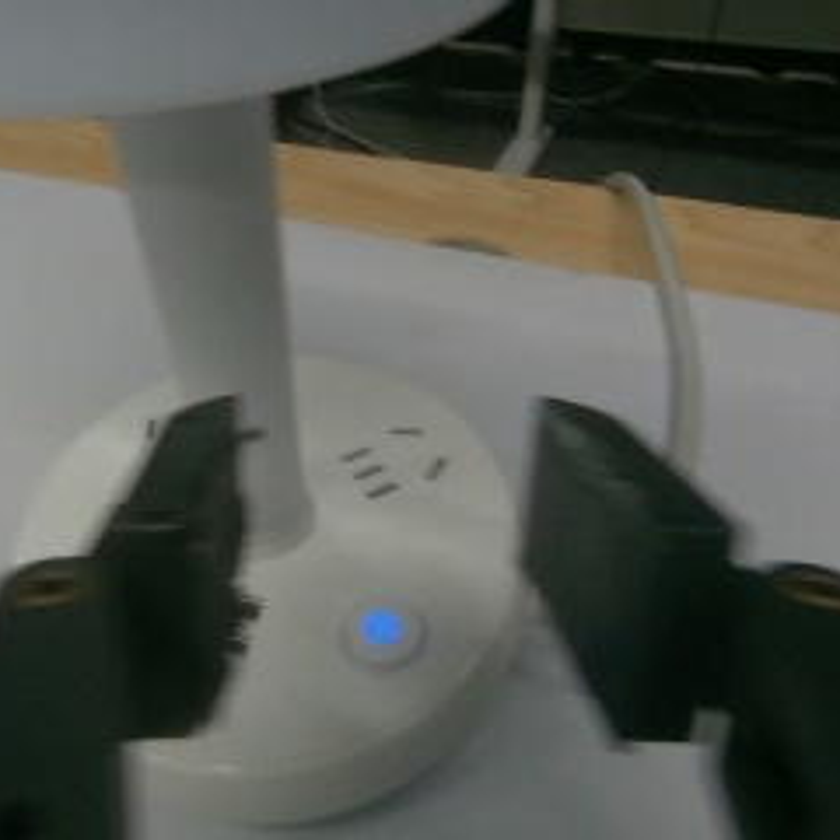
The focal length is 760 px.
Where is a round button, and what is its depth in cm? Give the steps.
Position in the image: (386, 628)
Opposite edges: (344, 633), (421, 633)
Apparent span = 421 − 344 = 77 px
Physical span ≈ 1.5 cm
Distance from the camera = focal length × physical span ÷ apparent span = 760 × 1.5 ÷ 77 = 14.8 cm
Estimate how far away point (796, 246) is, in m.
0.32
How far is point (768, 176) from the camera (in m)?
1.53
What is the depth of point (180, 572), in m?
0.07
